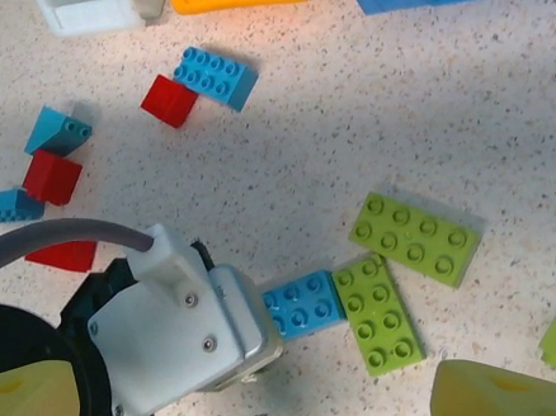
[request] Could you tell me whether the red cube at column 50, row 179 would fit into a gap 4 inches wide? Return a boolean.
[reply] true
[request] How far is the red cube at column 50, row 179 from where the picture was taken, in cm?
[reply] 44.1 centimetres
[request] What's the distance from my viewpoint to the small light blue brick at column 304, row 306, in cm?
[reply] 29.6 centimetres
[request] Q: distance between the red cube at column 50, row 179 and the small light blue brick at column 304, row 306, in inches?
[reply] 10.5 inches
